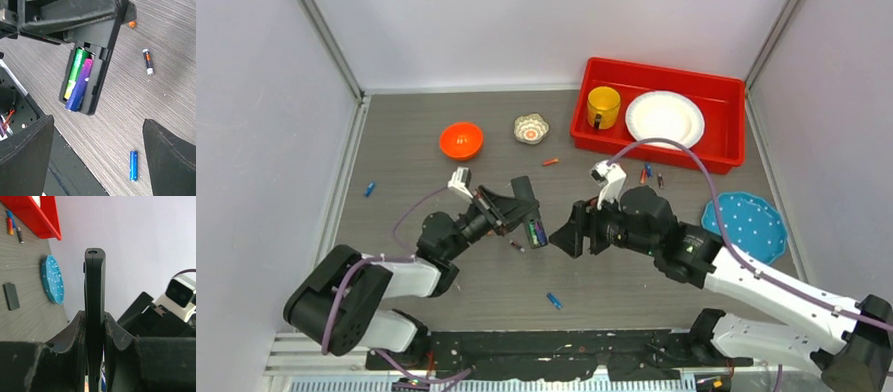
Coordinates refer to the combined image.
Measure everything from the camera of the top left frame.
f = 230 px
Q1. For the next grasp on the green battery @ x=78, y=63, shift left or shift right? Use a full sentence.
A1. In the photo, the green battery @ x=78, y=63 is found to the left of the gripper.

Q2. Measure the sideways offset of the black-and-orange battery @ x=147, y=62 from the jaws. In cm, please. Round it. Use a full sentence.
A2. Relative to the jaws, the side-to-side position of the black-and-orange battery @ x=147, y=62 is 7 cm to the right.

Q3. What's the along-axis gap between the gripper tips and the black-and-orange battery @ x=147, y=62? In cm, please. Round it. Use a full sentence.
A3. Counting only the direction the gripper points, the black-and-orange battery @ x=147, y=62 is ahead of the jaw tips by 18 cm.

